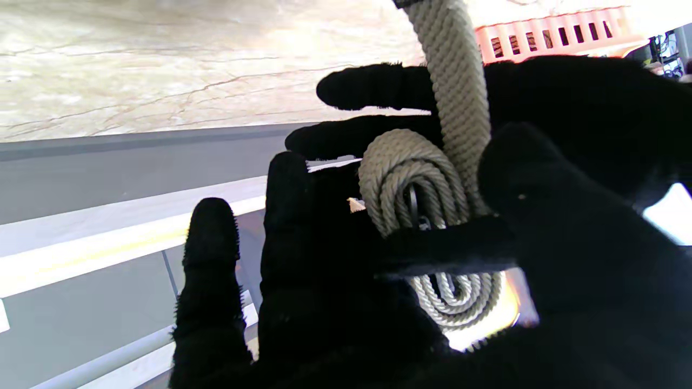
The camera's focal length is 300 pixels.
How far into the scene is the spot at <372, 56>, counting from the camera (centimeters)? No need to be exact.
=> ~33 cm.
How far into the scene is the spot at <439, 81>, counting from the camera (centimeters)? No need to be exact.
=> ~12 cm.
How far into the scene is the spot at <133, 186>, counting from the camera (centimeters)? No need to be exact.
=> ~36 cm.
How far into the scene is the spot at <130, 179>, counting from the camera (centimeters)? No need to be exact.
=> ~36 cm.
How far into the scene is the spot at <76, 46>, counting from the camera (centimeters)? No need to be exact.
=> ~19 cm.
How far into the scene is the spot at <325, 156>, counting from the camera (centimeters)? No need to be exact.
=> ~15 cm.
